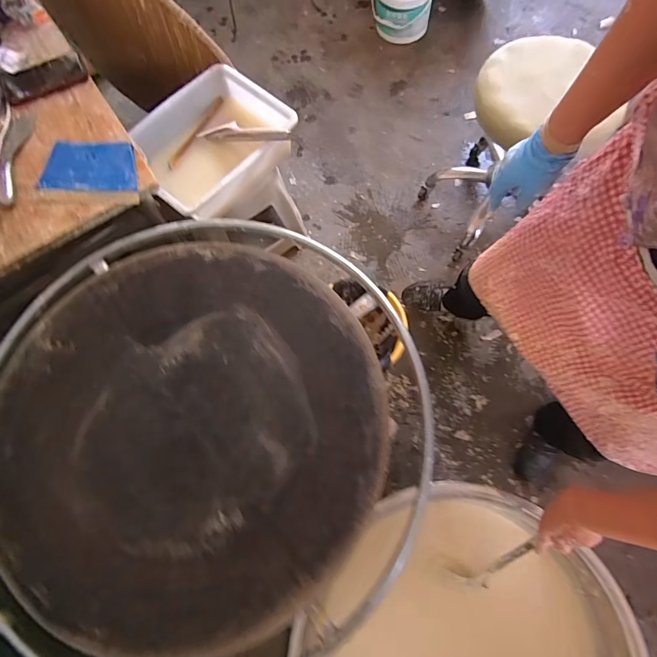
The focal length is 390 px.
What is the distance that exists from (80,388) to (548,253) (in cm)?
72.5

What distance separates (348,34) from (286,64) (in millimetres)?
287

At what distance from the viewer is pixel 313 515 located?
519 millimetres

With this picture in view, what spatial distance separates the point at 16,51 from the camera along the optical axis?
2.903ft

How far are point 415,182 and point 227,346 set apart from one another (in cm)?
102.5

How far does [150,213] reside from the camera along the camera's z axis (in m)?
0.963

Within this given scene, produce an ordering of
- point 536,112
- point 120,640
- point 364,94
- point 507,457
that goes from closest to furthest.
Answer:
point 120,640
point 536,112
point 507,457
point 364,94

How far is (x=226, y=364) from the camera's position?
0.594 meters

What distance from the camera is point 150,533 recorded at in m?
0.530

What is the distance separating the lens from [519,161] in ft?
1.649

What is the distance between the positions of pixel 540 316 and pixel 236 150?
2.721 ft

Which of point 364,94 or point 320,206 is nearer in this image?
point 320,206

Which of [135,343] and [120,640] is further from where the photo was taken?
[135,343]

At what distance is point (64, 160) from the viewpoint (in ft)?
2.505

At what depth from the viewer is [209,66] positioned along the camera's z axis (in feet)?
3.310

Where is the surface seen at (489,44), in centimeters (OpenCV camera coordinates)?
(64.3, -112.1, 154.6)

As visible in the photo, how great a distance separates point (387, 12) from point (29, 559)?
1881 mm

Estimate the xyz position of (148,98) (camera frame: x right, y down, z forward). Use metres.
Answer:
(-0.588, -0.756, 1.367)

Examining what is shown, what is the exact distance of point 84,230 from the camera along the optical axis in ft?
2.416

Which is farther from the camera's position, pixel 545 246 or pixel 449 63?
pixel 449 63

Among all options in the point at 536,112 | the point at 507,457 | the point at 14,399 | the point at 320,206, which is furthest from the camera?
the point at 320,206

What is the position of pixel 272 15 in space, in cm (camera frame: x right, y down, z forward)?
(-23.0, -132.5, 173.1)

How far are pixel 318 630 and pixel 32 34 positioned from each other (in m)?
1.256
